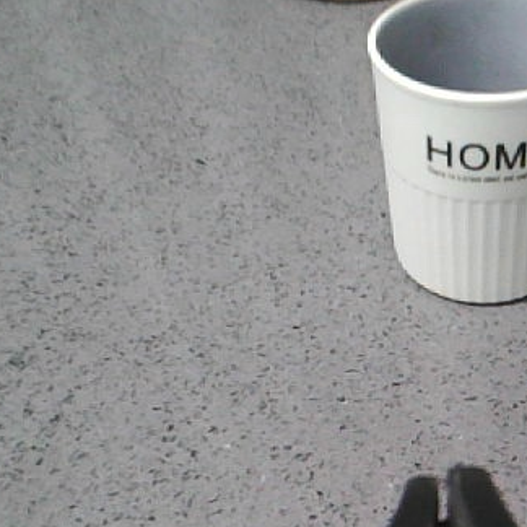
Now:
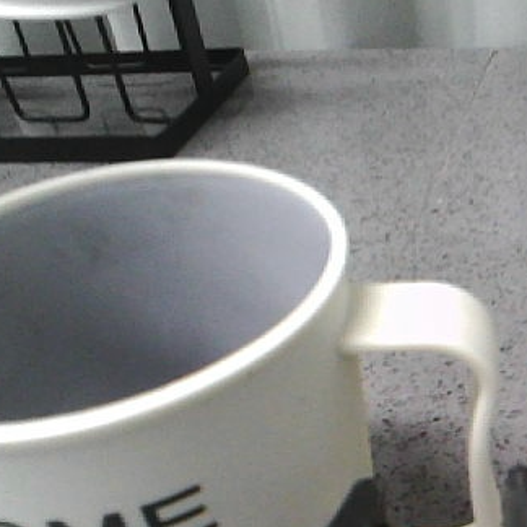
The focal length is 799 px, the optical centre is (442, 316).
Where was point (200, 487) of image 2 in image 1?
moved
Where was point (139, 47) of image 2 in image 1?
out of view
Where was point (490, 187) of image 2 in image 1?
[112, 4]
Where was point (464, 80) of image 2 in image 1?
out of view
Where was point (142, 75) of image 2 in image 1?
out of view
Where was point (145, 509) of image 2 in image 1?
moved
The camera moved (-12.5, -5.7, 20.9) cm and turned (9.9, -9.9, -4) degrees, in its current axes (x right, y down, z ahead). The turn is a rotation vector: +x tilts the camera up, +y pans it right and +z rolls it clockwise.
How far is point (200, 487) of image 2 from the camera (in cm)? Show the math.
Same point in image 1: it moved, so can't triangulate
Depth ≈ 11.6 cm
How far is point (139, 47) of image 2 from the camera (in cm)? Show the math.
Same point in image 1: out of view, so can't triangulate
Depth ≈ 52.2 cm
